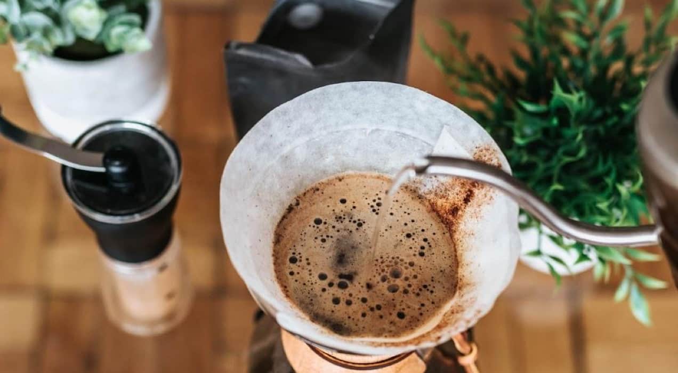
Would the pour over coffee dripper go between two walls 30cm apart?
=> yep
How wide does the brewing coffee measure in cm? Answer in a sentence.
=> The real-world width of the brewing coffee is close to 8.8cm.
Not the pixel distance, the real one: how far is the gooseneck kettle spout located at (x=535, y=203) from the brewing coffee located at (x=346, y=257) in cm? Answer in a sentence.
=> The straight-line distance between the gooseneck kettle spout located at (x=535, y=203) and the brewing coffee located at (x=346, y=257) is 11.0cm.
